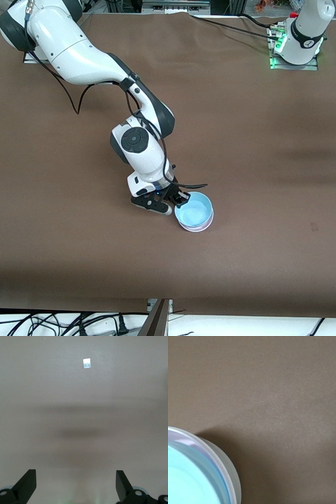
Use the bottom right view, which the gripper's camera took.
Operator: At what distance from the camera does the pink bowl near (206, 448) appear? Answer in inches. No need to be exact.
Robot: 7 inches
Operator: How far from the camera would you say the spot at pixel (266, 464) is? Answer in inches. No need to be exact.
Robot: 8 inches
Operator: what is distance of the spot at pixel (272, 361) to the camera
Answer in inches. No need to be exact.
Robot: 8 inches
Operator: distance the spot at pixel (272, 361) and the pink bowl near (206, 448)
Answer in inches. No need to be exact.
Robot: 4 inches
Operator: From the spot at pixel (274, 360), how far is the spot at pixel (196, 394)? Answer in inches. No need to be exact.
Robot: 3 inches
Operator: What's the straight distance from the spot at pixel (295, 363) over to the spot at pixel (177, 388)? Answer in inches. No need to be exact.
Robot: 5 inches
